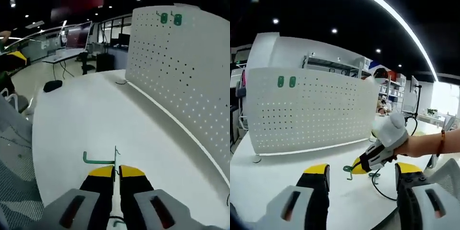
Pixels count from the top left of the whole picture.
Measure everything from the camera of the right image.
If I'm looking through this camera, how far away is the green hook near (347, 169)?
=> The depth is 25.6 cm.
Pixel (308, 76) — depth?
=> Looks like 38.4 cm.
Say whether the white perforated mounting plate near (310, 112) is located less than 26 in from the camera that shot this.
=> yep
